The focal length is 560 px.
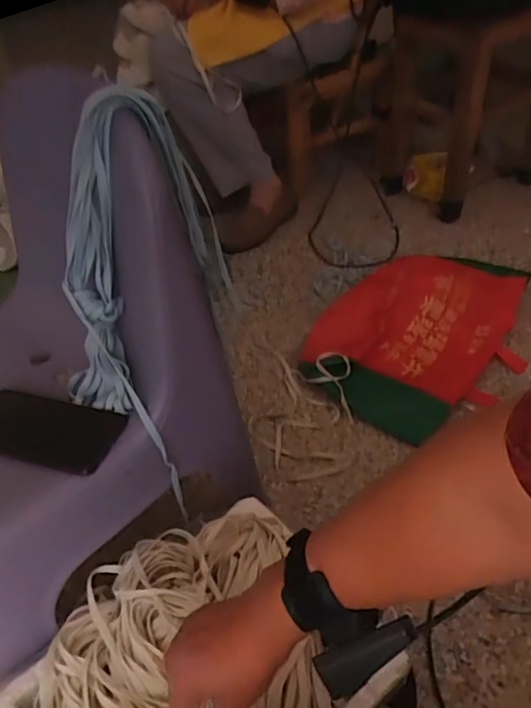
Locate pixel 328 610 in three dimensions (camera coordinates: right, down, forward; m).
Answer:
(0.042, 0.171, 0.376)

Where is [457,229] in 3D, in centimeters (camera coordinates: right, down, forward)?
(41.9, -27.1, 123.1)

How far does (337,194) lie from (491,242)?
38.4cm

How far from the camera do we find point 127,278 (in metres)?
0.558

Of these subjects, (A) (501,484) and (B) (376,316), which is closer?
(A) (501,484)

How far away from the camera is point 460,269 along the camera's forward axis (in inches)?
43.07

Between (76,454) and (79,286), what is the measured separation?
0.550 ft

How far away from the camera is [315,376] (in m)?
0.981

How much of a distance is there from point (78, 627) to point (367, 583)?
370 mm

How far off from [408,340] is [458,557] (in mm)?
774

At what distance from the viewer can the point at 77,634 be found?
0.576 m

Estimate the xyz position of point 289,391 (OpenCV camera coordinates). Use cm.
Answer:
(4.4, 6.7, 101.1)

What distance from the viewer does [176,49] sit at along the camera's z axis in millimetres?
1204

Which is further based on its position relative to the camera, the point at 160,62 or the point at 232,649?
the point at 160,62

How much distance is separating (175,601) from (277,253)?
0.936 m

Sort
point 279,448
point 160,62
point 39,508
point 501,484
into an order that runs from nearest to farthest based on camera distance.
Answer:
point 501,484
point 39,508
point 279,448
point 160,62

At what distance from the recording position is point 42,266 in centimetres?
77.4

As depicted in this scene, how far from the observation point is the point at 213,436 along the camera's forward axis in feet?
2.117

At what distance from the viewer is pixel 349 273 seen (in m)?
1.204

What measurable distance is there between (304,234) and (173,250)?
867 millimetres

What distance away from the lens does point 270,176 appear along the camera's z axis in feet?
4.538

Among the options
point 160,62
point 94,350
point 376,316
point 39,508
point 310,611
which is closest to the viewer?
point 310,611

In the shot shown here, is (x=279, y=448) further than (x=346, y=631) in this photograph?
Yes
